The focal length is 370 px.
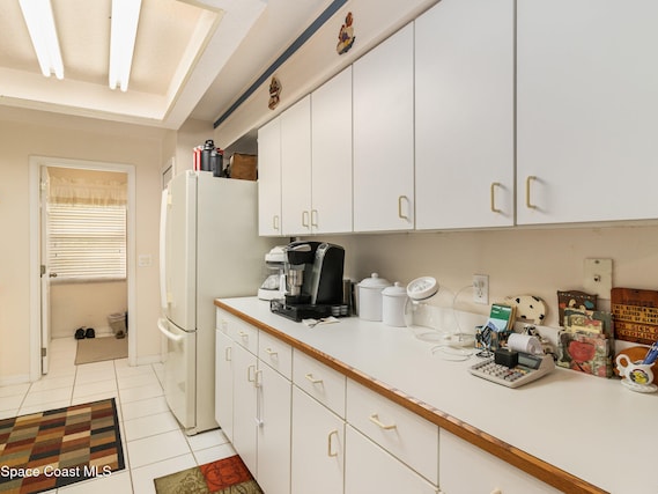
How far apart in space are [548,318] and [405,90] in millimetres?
961

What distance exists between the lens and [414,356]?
127cm

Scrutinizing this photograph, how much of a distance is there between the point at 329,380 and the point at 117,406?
2.47 meters

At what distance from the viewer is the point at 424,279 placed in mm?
1562

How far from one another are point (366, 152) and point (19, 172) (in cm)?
353

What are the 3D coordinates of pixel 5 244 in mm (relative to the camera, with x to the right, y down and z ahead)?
(-2960, -20, 3313)

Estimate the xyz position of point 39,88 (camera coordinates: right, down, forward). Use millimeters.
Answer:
(-2193, -1200, 2752)

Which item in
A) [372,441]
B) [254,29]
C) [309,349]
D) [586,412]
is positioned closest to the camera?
[586,412]

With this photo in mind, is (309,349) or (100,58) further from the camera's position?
(100,58)

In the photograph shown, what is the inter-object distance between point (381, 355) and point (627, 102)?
0.95 meters

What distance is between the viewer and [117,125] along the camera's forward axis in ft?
12.0

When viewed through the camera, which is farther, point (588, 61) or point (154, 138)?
point (154, 138)

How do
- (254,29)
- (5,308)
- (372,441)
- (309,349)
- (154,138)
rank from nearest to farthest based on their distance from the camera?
1. (372,441)
2. (309,349)
3. (254,29)
4. (5,308)
5. (154,138)

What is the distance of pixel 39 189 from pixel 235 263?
2.40 meters

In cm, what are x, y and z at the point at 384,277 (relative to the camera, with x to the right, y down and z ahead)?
(31, 17, 203)

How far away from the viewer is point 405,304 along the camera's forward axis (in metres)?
1.70

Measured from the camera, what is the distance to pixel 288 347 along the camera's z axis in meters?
1.55

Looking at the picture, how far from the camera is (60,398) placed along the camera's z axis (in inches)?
120

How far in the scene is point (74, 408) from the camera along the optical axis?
2834mm

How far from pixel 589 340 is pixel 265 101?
2.23 m

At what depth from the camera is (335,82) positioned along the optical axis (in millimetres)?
1784

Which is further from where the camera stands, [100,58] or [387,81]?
[100,58]

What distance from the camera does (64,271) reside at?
4998 mm
